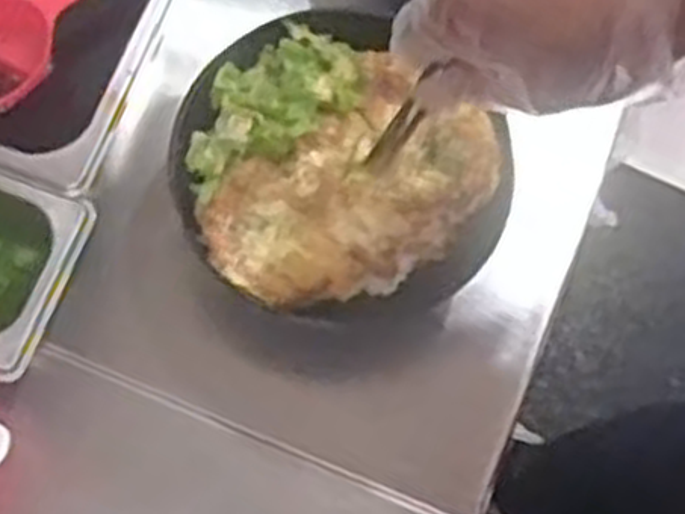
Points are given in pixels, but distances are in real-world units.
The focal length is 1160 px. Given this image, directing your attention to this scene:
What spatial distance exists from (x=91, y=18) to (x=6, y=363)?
226mm

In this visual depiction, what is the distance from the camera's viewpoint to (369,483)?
2.111 ft

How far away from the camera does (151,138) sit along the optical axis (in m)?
0.732

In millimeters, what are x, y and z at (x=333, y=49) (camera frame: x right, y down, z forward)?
(-5, -117, 652)

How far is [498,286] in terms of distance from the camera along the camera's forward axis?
2.210 ft

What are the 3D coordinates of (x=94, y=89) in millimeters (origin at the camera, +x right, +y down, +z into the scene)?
(-150, -101, 693)

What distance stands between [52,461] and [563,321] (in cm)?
95.5

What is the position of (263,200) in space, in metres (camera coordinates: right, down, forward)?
(-0.042, -0.030, 0.615)

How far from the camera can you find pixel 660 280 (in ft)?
4.956

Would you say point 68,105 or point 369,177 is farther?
point 68,105

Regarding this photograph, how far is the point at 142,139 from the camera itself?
2.393ft

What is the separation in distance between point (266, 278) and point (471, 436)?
153 mm

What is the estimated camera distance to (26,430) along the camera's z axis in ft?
2.137

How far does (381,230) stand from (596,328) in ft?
3.040

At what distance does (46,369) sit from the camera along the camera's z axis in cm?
65.4

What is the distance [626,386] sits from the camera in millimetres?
1470

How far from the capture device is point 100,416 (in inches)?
25.61

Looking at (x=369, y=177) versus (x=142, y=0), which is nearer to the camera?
(x=369, y=177)

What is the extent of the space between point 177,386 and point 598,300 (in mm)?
939

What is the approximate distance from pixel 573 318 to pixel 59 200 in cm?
99.0
